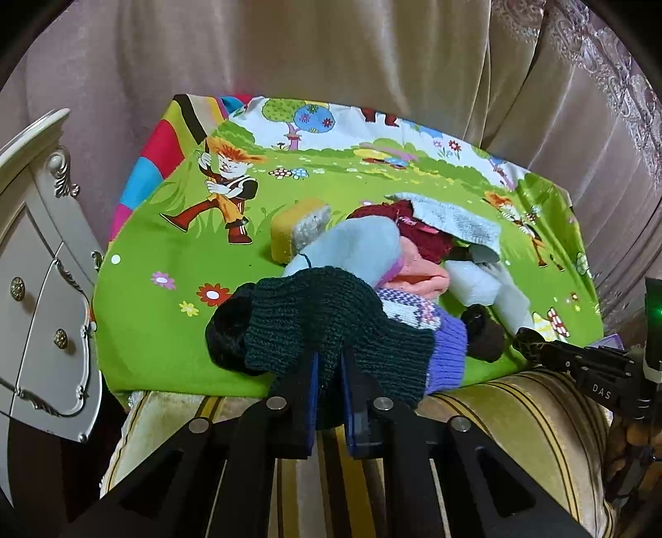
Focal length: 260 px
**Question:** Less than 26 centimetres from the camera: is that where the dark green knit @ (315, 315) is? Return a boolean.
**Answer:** true

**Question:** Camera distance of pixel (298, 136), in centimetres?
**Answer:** 50.5 centimetres

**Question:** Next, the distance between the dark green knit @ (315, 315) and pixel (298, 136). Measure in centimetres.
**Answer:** 51.6 centimetres

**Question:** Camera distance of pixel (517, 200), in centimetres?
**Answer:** 51.2 centimetres

